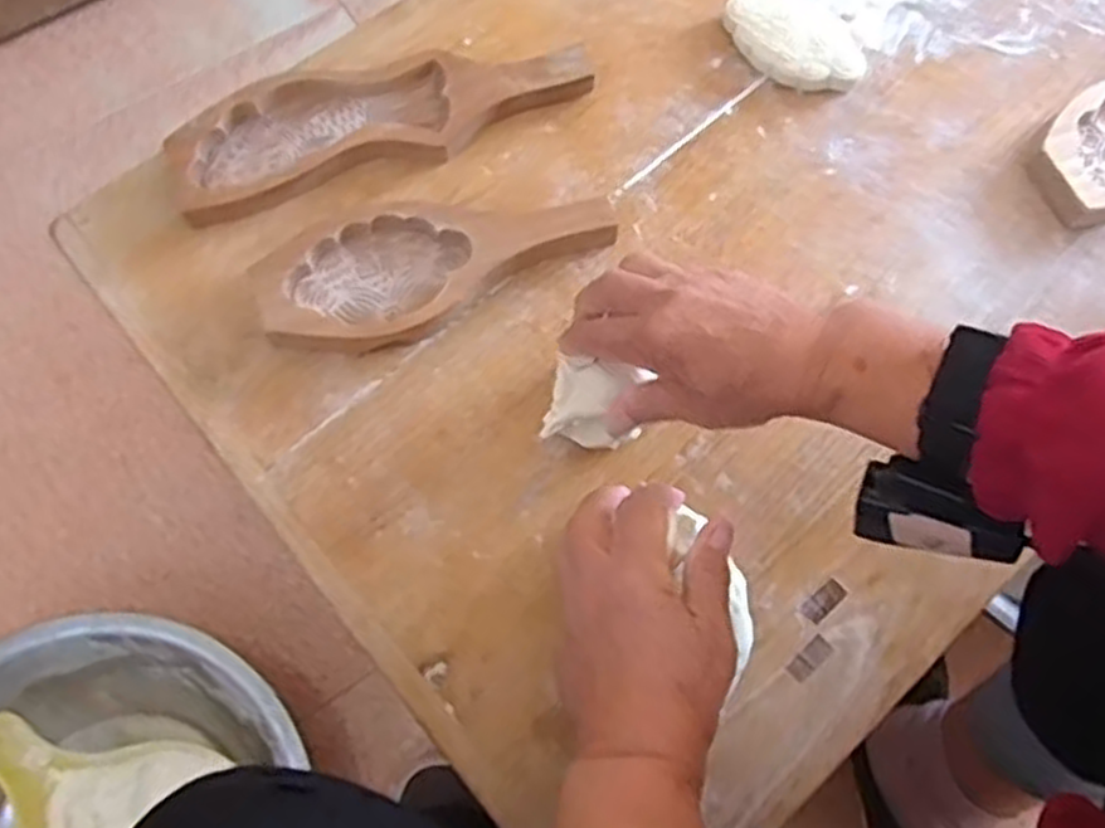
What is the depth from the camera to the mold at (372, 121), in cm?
59.7
